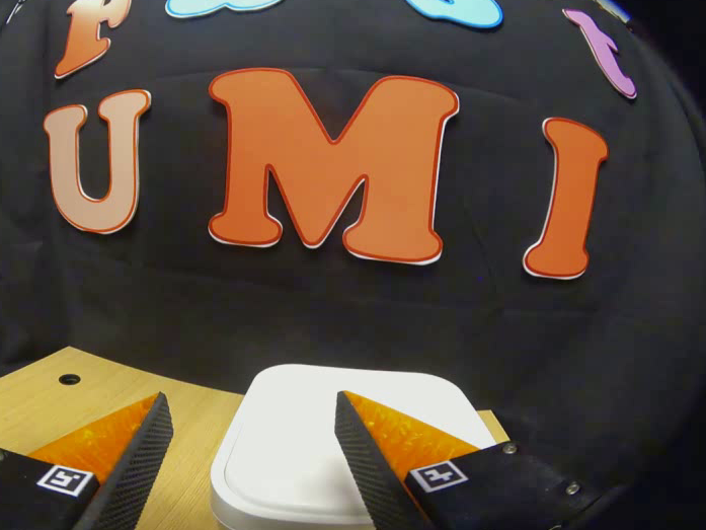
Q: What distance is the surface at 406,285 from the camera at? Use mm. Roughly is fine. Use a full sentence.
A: The camera is separated from the surface at 406,285 by 476 millimetres.
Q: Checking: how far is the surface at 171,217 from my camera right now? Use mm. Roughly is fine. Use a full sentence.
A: The surface at 171,217 has a depth from the camera of 423 millimetres.
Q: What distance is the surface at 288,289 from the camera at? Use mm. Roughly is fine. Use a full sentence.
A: In camera coordinates, the surface at 288,289 has a depth of 472 millimetres.
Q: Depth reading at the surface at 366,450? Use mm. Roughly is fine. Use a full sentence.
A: The distance from the camera to the surface at 366,450 is 104 millimetres.
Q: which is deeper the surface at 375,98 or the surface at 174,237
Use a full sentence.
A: Seen from the camera, of the surface at 375,98 and the surface at 174,237 the further one is the surface at 174,237.
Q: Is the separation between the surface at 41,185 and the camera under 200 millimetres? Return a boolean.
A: false
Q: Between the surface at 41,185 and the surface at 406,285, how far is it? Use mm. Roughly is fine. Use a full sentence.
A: Taking depth into account, the surface at 406,285 and the surface at 41,185 are 698 millimetres apart.
